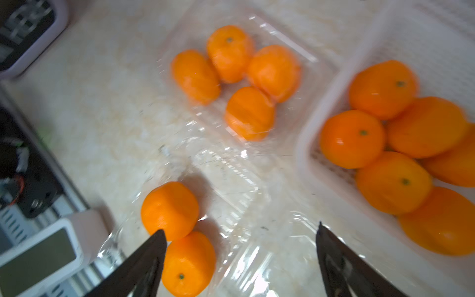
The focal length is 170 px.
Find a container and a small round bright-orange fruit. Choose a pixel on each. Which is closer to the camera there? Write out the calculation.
Container: pixel (208, 14), depth ≈ 30.4 cm
Small round bright-orange fruit: pixel (230, 46), depth ≈ 23.7 cm
Comparison: 23.7 < 30.4
Closer: small round bright-orange fruit
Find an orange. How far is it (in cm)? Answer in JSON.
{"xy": [170, 208], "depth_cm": 21.9}
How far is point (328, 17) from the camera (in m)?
0.292
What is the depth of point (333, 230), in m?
0.262
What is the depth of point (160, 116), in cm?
29.3
